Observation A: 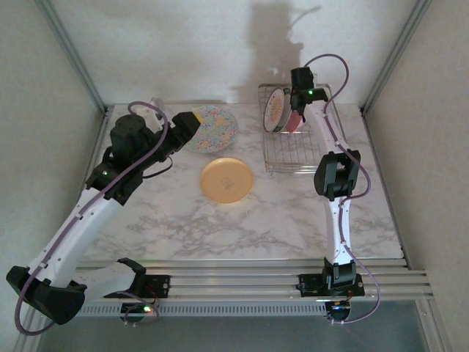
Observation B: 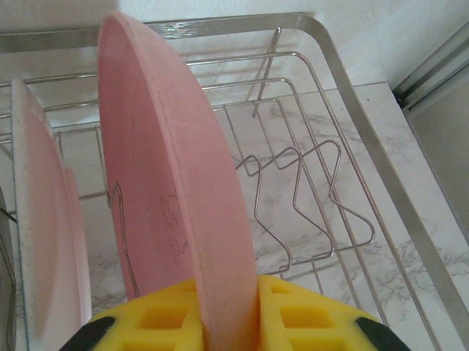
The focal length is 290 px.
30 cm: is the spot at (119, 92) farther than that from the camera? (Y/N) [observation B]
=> N
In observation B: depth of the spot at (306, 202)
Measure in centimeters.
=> About 29.2 cm
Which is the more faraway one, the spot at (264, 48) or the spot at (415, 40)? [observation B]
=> The spot at (415, 40)
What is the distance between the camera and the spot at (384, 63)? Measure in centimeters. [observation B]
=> About 32.6 cm
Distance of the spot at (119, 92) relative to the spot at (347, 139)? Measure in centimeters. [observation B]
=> About 25.8 cm
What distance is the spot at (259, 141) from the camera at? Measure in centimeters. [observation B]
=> About 30.6 cm
